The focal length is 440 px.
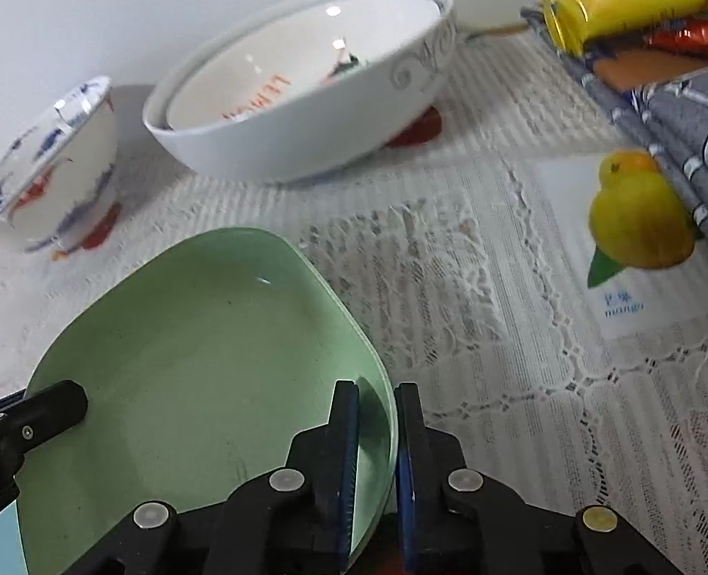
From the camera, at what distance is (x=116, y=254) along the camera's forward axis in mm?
267

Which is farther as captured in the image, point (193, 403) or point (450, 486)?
point (193, 403)

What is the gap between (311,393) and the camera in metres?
0.14

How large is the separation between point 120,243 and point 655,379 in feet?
1.03

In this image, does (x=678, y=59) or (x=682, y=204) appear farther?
(x=678, y=59)

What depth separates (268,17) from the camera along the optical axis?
0.933 ft

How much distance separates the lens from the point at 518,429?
131 mm

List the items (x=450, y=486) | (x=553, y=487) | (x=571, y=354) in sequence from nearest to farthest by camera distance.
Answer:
1. (x=450, y=486)
2. (x=553, y=487)
3. (x=571, y=354)

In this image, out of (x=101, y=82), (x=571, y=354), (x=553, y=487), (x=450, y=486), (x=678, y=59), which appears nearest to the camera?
(x=450, y=486)

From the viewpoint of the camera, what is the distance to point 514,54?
26.5cm

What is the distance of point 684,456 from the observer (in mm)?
104

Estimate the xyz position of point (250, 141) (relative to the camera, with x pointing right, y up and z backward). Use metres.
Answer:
(-0.047, 0.065, -0.183)

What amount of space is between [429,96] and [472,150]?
3.8 centimetres

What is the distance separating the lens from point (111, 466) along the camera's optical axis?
0.480 ft

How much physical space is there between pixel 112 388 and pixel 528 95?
271 mm

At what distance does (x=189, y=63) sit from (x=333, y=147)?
0.16 meters

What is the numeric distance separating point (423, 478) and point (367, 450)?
0.120ft

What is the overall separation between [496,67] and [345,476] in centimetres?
27.7

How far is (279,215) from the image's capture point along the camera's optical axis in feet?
0.76

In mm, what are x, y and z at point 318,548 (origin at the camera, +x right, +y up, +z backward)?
(-7, -45, -65)

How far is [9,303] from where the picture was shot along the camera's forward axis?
29.4 cm

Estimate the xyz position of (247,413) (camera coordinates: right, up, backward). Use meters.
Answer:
(-0.037, -0.044, -0.145)

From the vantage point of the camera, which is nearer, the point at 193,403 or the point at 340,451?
the point at 340,451
